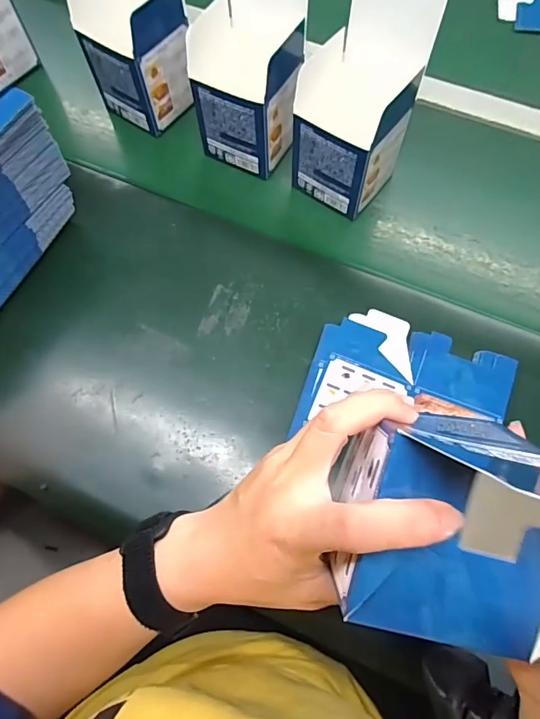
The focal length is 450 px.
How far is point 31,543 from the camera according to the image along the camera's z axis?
3.482 feet

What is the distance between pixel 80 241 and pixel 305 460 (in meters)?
0.37

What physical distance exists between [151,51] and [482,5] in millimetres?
430

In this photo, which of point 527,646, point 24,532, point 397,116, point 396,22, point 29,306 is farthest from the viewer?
point 24,532

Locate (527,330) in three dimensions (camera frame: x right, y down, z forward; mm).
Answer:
(247, -28, 423)

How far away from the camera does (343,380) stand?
393mm

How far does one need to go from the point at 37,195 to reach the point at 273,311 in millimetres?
242

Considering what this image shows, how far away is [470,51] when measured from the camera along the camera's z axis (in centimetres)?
58.0

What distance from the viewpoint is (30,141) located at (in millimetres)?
387

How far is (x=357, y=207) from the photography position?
45.7 cm

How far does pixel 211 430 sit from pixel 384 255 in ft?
0.83

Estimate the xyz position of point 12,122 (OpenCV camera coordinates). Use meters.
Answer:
(-0.202, -0.186, 0.358)

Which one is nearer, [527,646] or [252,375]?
[527,646]

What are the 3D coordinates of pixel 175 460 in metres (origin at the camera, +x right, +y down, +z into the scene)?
(-0.081, 0.087, 0.383)

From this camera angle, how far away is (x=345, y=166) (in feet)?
1.36

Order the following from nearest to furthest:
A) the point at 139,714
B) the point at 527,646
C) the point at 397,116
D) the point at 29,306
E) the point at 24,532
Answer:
the point at 527,646 < the point at 139,714 < the point at 397,116 < the point at 29,306 < the point at 24,532

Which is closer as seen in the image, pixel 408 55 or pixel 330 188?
pixel 408 55

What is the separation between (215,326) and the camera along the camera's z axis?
42.8 centimetres

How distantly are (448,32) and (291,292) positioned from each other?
43.7 cm

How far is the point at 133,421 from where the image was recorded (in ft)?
1.30

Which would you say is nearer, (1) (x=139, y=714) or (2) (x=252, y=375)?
(1) (x=139, y=714)

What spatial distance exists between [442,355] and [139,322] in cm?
28.4

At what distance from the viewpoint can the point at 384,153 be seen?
1.379 ft
